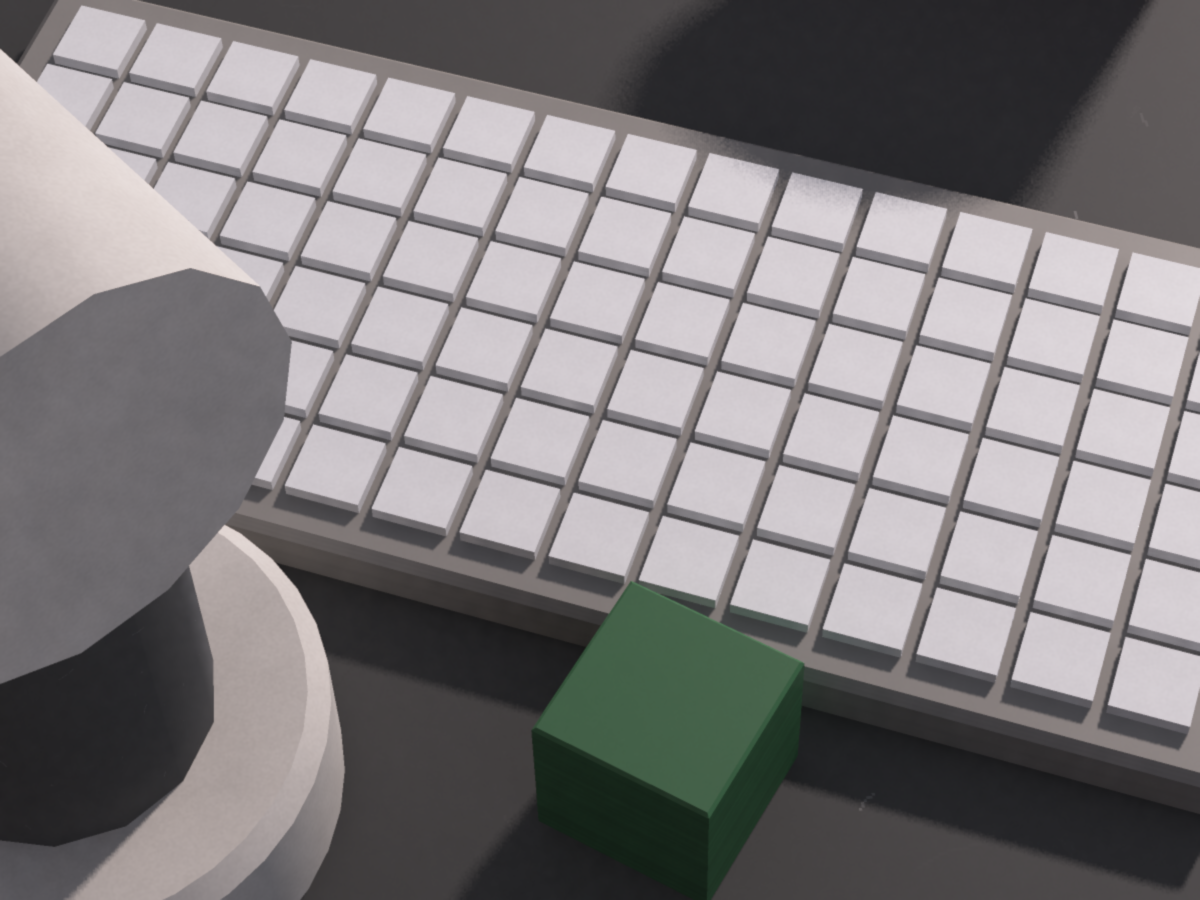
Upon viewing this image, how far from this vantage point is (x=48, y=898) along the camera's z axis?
513mm

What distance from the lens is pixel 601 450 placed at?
0.59 meters

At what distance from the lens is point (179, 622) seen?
0.50m

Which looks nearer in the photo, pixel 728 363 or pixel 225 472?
pixel 225 472

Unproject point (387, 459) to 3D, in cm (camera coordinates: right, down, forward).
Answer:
(-4.4, 0.2, 59.2)

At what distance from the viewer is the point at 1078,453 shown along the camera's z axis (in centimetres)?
58.8

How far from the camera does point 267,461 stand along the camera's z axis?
1.932 feet

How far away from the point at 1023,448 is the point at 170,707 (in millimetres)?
187

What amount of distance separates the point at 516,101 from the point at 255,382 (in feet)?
0.74

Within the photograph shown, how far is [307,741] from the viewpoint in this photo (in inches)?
20.95

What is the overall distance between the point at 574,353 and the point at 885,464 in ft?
0.23

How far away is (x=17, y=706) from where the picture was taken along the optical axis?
0.48 metres

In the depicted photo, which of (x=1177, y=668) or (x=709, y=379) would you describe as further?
(x=709, y=379)

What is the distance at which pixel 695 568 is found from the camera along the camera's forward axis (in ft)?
1.88

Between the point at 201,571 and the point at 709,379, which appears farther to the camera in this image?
the point at 709,379

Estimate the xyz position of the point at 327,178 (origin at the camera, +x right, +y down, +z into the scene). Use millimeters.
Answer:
(-60, -60, 634)

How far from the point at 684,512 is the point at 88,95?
0.574 ft

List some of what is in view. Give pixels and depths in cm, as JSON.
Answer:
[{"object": "cube", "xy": [667, 741], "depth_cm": 52.6}]
